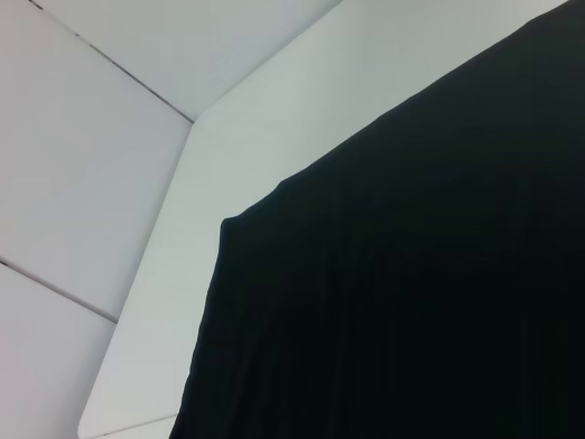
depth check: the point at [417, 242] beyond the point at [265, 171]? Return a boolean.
false
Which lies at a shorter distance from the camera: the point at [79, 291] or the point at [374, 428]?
The point at [374, 428].
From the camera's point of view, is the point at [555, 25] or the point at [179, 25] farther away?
The point at [179, 25], by depth.
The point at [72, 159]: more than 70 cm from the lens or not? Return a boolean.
true
